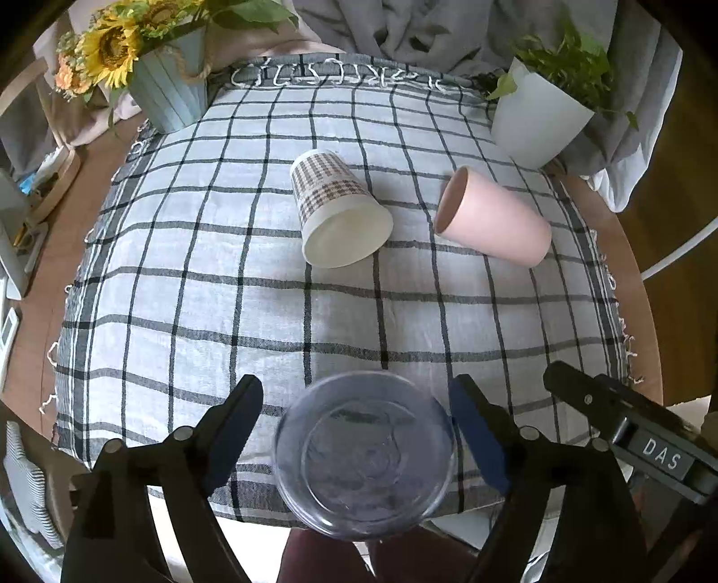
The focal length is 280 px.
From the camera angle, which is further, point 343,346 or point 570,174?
point 570,174

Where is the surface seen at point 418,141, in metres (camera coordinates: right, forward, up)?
(0.085, 0.316, 0.217)

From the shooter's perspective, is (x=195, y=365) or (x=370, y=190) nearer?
(x=195, y=365)

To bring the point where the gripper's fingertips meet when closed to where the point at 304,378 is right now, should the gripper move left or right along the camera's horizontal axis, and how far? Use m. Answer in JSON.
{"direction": "left", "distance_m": 0.038}

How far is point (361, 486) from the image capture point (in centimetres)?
7.5

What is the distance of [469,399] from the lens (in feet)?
0.30

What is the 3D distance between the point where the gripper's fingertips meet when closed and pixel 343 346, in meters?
0.09

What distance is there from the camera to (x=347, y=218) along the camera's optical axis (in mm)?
187

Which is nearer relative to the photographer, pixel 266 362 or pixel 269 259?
pixel 266 362

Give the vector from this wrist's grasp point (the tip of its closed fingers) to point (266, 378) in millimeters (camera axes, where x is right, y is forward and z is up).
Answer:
(-68, 70, -23)

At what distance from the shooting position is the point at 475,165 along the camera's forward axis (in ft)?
1.02

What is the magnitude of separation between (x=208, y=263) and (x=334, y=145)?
0.670 feet

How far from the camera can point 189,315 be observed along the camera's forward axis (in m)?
0.21

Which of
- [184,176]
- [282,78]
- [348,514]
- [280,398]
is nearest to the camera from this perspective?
[348,514]

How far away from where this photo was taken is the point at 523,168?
1.084 feet

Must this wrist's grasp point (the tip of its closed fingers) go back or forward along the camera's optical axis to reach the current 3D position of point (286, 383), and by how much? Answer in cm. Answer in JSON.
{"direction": "forward", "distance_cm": 7.1}

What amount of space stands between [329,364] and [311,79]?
460mm

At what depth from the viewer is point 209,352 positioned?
0.20m

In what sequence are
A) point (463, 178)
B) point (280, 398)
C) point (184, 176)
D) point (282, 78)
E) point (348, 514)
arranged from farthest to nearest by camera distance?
point (282, 78) → point (184, 176) → point (463, 178) → point (280, 398) → point (348, 514)

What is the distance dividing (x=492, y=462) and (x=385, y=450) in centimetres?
3.5

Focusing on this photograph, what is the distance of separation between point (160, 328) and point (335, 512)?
0.22 m

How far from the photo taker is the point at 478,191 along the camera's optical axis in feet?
0.65

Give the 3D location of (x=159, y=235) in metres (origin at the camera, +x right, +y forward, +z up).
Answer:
(-0.208, 0.234, 0.074)

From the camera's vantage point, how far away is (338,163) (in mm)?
211

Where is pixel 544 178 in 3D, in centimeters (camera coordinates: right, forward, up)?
(30.2, 32.9, 20.0)

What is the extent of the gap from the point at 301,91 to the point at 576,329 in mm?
521

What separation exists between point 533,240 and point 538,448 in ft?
0.70
